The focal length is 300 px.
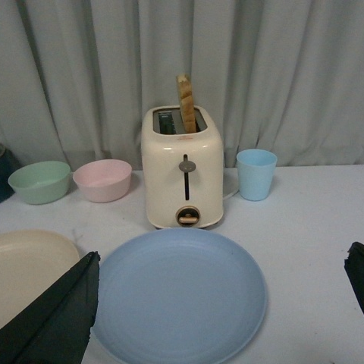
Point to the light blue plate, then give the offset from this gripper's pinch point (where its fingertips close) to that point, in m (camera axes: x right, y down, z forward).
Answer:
(178, 295), offset (-0.014, 0.129, 0.305)

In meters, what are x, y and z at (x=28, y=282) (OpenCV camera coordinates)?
(-0.221, 0.145, 0.433)

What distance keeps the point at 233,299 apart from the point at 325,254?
0.18 meters

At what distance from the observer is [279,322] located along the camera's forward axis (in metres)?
0.37

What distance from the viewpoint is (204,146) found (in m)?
0.45

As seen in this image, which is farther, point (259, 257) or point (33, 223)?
point (33, 223)

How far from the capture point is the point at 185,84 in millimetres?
488

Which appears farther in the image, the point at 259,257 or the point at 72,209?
the point at 72,209

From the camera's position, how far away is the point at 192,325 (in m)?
0.36

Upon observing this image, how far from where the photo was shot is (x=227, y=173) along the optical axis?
707mm

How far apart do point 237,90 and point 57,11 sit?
14.09 inches

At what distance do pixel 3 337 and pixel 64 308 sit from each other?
0.01m

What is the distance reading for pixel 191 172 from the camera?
45.7cm

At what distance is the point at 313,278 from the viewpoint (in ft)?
1.39

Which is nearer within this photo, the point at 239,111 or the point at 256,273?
the point at 256,273

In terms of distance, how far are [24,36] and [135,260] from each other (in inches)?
18.04

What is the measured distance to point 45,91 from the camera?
632mm

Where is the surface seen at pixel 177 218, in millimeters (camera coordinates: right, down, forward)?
(-8, 60, 494)
